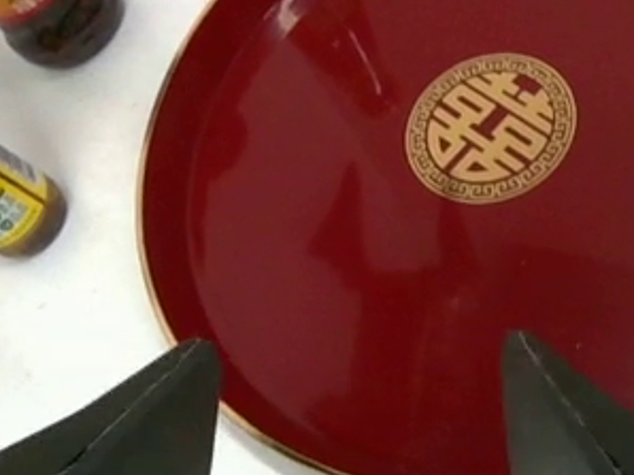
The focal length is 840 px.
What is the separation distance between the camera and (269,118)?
0.386m

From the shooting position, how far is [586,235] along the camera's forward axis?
0.976ft

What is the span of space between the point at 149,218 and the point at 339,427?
0.124 metres

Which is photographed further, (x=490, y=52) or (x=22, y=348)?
(x=22, y=348)

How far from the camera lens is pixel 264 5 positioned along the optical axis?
1.348 feet

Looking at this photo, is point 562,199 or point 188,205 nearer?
point 562,199

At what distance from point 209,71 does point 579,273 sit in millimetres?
203

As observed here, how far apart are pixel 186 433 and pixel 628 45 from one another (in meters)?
0.265

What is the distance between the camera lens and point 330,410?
0.310 meters

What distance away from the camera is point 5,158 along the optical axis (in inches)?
15.33

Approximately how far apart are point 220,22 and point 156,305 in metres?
0.146

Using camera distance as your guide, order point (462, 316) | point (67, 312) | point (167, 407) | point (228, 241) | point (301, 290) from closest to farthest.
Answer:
1. point (167, 407)
2. point (462, 316)
3. point (301, 290)
4. point (228, 241)
5. point (67, 312)

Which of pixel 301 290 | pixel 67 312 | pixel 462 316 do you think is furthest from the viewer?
pixel 67 312

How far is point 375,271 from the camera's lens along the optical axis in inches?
12.90

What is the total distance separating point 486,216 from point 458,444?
8.7 cm

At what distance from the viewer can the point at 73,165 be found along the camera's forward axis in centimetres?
43.2

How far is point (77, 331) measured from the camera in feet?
1.260

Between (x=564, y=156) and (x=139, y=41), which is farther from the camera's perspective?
(x=139, y=41)

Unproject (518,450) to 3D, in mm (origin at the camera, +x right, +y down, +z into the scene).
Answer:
(32, 33, 129)

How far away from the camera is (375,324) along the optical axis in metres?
0.318

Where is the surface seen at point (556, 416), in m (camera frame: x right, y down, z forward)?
(0.029, 0.022, 0.100)

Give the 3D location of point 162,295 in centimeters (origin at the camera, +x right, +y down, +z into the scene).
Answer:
(-6.1, 2.3, 34.1)

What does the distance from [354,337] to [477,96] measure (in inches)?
4.41
